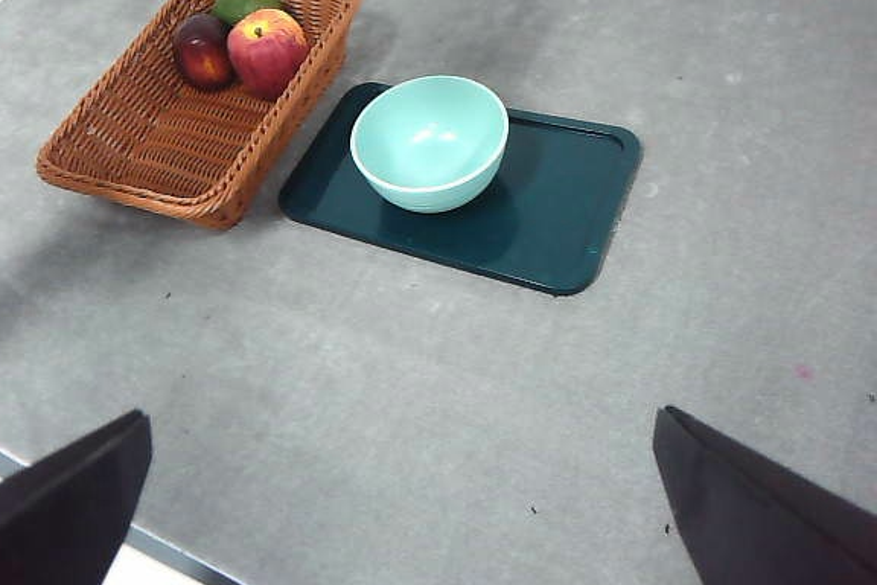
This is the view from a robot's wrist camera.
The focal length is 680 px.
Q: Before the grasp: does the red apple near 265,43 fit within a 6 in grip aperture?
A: yep
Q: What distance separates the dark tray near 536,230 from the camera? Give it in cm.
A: 51.6 cm
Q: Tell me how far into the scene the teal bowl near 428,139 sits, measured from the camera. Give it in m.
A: 0.563 m
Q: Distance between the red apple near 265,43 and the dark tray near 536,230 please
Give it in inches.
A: 11.1 in
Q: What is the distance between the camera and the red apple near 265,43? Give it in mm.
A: 590 mm
